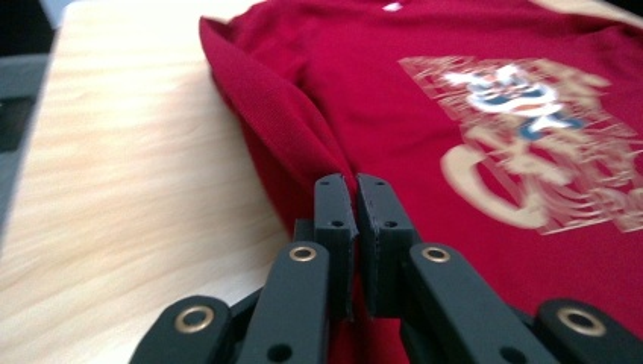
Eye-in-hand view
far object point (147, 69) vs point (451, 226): point (147, 69)
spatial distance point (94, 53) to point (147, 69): 6 centimetres
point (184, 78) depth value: 28 centimetres
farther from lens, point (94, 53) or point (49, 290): point (94, 53)
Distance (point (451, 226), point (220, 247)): 14 centimetres
